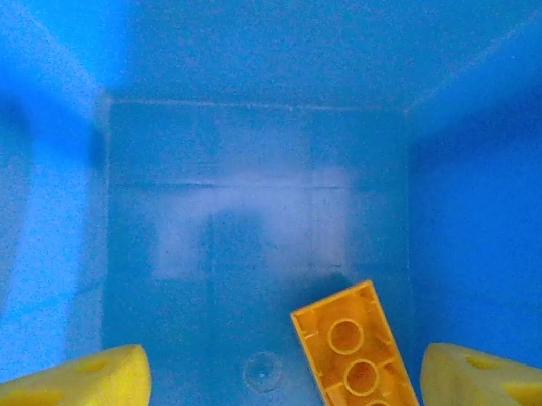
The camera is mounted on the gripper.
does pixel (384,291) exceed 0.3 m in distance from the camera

No

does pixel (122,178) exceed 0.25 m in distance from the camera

No

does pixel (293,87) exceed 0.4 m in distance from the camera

No

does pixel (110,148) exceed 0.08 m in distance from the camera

Yes

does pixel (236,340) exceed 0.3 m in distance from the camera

No

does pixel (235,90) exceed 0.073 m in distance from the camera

Yes

